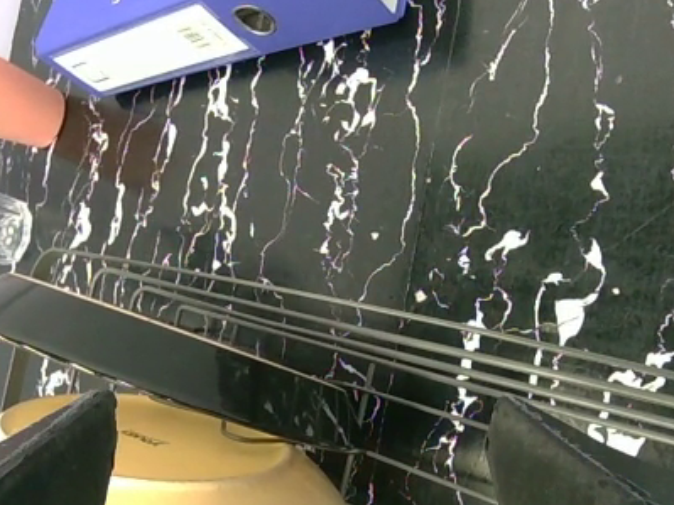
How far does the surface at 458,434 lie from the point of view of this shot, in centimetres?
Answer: approx. 32.3 centimetres
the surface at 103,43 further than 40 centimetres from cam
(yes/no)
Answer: yes
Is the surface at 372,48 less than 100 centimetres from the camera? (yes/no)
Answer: yes
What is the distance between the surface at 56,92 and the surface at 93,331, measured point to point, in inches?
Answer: approx. 19.8 inches
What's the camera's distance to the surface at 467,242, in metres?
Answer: approx. 0.346 metres
